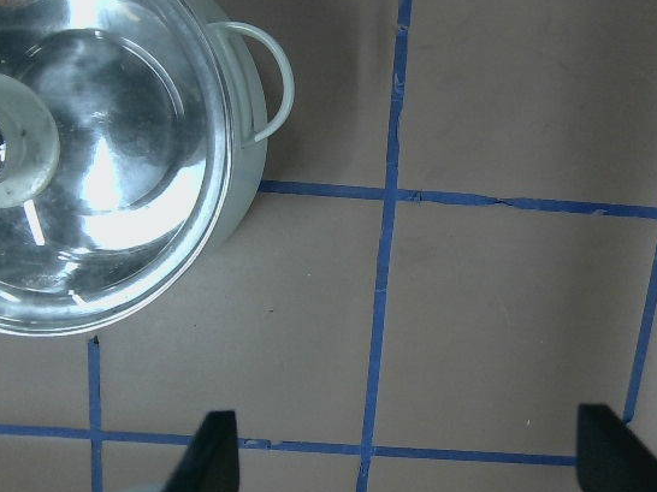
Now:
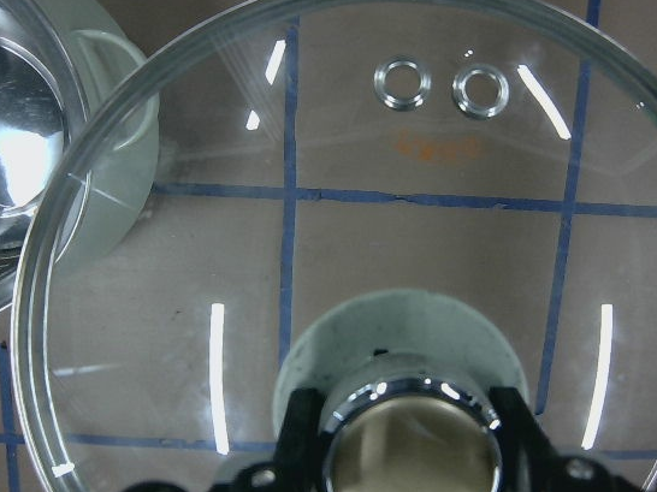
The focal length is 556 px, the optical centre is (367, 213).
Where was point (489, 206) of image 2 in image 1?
[588, 212]
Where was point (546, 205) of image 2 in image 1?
[646, 212]
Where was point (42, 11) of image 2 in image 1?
[191, 8]
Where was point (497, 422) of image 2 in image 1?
on the gripper
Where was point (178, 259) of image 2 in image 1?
[274, 259]
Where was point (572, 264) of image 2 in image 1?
out of view
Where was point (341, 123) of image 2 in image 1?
[445, 126]
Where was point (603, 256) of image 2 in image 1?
out of view
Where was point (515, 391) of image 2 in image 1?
on the gripper
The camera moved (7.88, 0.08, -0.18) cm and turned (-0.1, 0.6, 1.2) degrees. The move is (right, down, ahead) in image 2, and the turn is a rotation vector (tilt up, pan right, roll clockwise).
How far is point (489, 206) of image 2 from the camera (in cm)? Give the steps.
In image 1: (588, 212)
Lens distortion: small
With the camera's turn undone = (588, 212) rotated by (0.1, -0.6, -1.2) degrees = (581, 206)
Shift in x = 581 - 489 = 92 px
Pixels from centre = 581 - 367 = 214 px
Depth = (focal length * move right - pixels from centre * move ahead) / shift = (556 * 7.88 - 214 * (-0.18)) / 92 = (4381.28 - (-38.52)) / 92 = 4419.8 / 92 = 48.0 cm
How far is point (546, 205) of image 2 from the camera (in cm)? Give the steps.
In image 1: (646, 212)
Lens distortion: small
With the camera's turn undone = (646, 212) rotated by (0.1, -0.6, -1.2) degrees = (639, 205)
Shift in x = 639 - 546 = 93 px
Pixels from centre = 639 - 367 = 272 px
Depth = (focal length * move right - pixels from centre * move ahead) / shift = (556 * 7.88 - 272 * (-0.18)) / 93 = (4381.28 - (-48.96)) / 93 = 4430.24 / 93 = 47.6 cm
